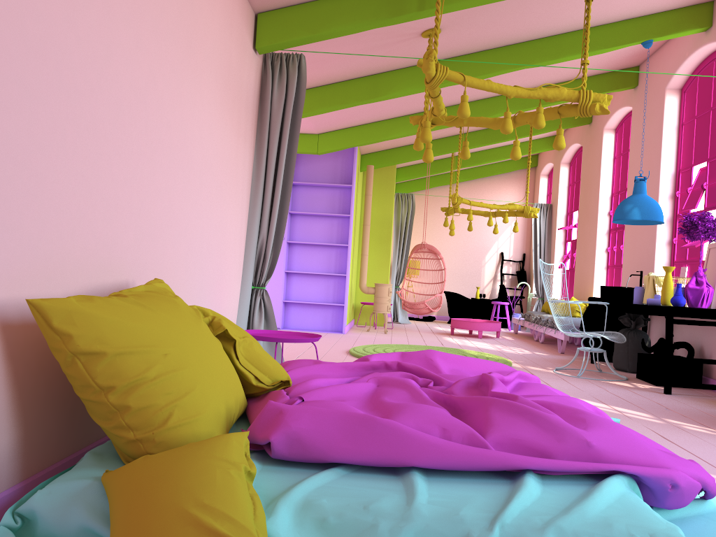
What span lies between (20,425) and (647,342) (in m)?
6.77

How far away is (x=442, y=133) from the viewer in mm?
10507

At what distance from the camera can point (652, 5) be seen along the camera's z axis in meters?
6.48

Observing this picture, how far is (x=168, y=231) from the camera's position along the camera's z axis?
337 centimetres

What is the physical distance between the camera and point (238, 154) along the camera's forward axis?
15.5 ft

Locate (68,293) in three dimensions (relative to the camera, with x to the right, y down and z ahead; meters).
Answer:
(-1.10, 0.07, 2.37)

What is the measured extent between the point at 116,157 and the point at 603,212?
8990 mm

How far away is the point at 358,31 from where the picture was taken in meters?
4.99

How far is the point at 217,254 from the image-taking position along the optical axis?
433 centimetres

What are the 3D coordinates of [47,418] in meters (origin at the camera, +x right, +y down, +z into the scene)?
(-1.14, 0.52, 2.28)

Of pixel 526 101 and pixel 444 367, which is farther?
pixel 526 101

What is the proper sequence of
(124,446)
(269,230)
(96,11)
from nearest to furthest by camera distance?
(124,446) < (96,11) < (269,230)

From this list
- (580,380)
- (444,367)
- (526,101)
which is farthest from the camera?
(526,101)

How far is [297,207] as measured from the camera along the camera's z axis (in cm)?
1002

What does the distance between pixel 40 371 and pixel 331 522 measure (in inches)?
46.6

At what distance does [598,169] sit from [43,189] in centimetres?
965

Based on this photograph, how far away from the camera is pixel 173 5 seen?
10.6 ft

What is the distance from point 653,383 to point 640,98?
4325mm

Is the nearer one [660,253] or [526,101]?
[660,253]

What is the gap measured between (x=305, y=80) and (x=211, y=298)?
214cm

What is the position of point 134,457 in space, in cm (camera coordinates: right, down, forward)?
(-73, 59, 201)

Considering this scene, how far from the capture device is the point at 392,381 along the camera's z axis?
9.26 feet

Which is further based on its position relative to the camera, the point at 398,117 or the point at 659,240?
the point at 398,117
